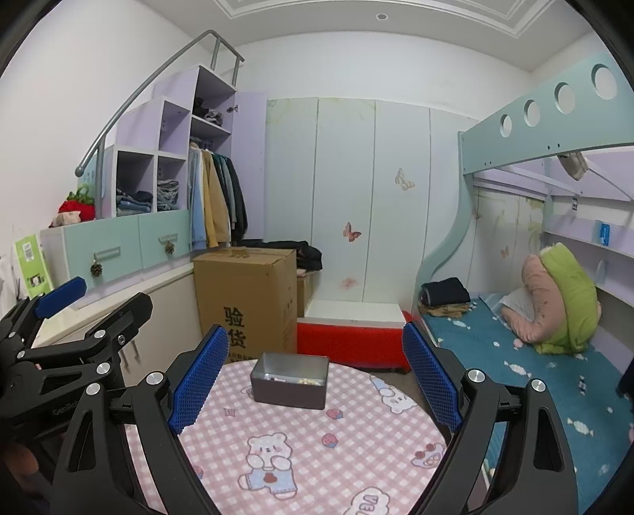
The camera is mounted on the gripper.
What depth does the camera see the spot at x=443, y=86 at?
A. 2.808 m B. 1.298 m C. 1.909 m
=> B. 1.298 m
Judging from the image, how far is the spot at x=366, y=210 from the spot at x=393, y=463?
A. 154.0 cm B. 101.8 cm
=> A. 154.0 cm
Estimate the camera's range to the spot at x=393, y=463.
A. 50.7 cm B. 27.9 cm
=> B. 27.9 cm
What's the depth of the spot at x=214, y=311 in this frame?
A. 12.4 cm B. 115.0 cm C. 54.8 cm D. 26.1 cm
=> B. 115.0 cm
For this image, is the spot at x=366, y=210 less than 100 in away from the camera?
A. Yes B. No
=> A. Yes
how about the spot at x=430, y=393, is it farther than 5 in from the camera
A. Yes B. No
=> B. No
